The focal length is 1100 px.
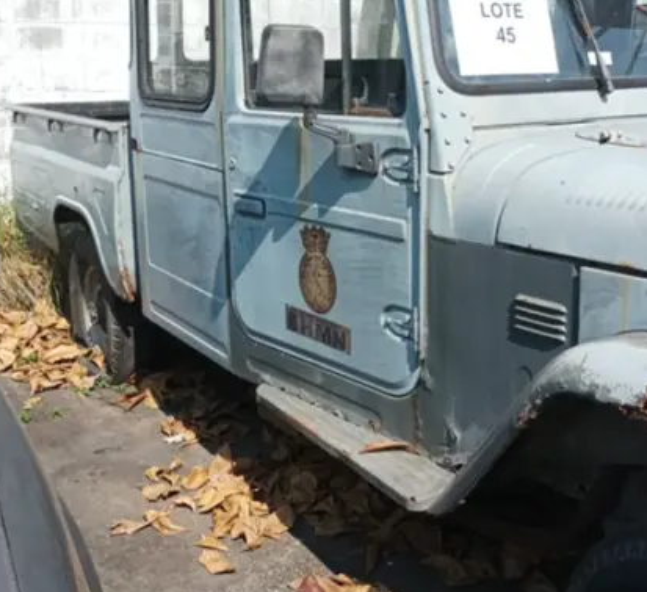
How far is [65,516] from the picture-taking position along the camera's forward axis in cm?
246

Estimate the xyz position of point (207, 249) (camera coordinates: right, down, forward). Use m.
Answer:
(-0.45, -0.18, 4.35)

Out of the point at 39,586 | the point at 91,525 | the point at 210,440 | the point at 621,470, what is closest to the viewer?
the point at 39,586

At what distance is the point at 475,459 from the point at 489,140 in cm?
91

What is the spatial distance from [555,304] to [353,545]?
1513mm

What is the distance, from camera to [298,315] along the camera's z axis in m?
3.82

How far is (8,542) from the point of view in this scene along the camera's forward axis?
2.12m

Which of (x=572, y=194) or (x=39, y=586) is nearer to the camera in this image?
(x=39, y=586)

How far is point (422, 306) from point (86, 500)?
6.04 ft

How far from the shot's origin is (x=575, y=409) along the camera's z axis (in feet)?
8.59

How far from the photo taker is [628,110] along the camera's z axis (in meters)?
3.25

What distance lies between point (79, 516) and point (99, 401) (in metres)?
1.32

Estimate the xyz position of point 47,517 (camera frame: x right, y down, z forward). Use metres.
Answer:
(-0.56, 0.45, 2.27)

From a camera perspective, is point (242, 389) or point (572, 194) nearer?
point (572, 194)

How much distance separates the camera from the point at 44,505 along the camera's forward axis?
231 centimetres

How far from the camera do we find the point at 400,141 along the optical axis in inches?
125

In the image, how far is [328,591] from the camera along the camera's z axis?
11.9 ft

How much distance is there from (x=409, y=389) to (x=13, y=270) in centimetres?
408

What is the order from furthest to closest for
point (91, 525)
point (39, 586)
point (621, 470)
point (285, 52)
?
point (91, 525) → point (285, 52) → point (621, 470) → point (39, 586)

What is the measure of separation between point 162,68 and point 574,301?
2.59 metres

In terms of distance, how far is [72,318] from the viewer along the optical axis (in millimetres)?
6390

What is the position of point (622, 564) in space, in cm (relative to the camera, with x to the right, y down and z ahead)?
(66, 60, 243)

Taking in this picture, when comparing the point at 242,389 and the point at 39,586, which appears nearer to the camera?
the point at 39,586
